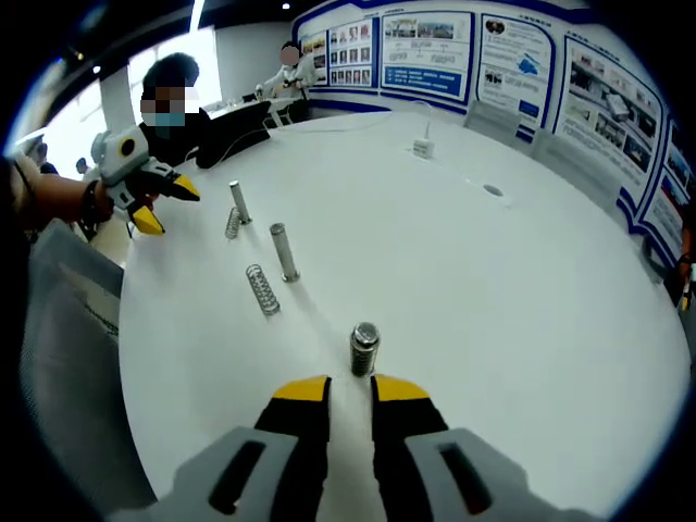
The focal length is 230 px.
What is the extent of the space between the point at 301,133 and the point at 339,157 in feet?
0.875

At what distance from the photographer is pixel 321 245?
9.33 inches

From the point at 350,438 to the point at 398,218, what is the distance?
0.778 feet

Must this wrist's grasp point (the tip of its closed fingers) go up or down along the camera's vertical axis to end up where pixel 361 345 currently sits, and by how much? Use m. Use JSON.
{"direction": "up", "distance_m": 0.025}

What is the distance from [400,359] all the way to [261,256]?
0.169 meters

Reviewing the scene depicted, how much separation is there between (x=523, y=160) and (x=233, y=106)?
3.418 meters

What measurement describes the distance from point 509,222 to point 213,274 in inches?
15.43

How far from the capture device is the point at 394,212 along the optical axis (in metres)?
0.278

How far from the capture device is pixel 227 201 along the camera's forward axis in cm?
31.1

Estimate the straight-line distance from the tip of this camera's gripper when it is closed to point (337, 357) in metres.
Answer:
0.034

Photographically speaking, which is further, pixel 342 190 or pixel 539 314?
pixel 342 190

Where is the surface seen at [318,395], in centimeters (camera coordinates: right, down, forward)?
(-1.4, 5.3, 8.6)

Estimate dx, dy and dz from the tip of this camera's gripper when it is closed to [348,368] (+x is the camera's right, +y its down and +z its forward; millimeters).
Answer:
(-6, 8, 26)

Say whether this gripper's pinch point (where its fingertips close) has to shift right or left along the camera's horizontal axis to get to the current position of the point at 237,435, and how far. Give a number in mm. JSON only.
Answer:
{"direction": "left", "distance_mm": 39}

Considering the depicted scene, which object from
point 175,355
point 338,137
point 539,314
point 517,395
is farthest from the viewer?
point 338,137

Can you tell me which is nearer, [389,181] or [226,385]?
[226,385]

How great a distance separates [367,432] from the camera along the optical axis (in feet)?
0.393

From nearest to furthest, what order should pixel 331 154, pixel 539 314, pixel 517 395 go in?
pixel 517 395 < pixel 539 314 < pixel 331 154

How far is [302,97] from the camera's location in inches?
74.38

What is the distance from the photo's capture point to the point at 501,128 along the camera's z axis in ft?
4.037

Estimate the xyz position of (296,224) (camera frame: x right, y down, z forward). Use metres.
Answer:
(-0.066, -0.053, 0.263)

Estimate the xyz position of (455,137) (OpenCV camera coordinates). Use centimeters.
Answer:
(33.9, -43.2, 60.7)

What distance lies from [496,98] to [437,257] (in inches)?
82.40

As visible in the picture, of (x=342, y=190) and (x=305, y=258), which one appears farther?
(x=342, y=190)

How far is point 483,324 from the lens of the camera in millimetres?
171

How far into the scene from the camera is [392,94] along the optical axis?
2.091 meters

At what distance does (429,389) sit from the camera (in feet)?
0.452
